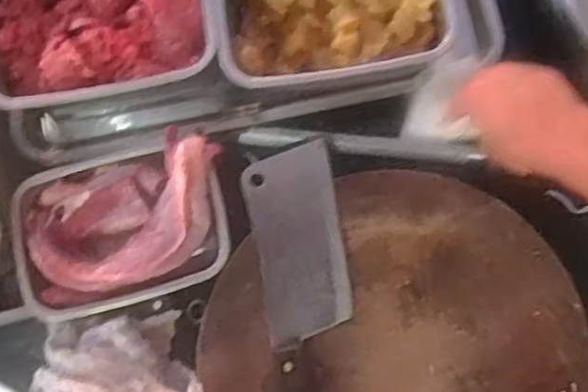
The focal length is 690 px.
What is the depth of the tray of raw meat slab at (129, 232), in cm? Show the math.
Endpoints: (15, 260), (222, 201)
Actual size: about 19.7 cm
Size in the image = sqrt((222 - 15)^2 + (260 - 201)^2) = 215 px
Distance from the camera = focal length * actual size / size in the image = 690 * 19.7 / 215 = 63.2 cm
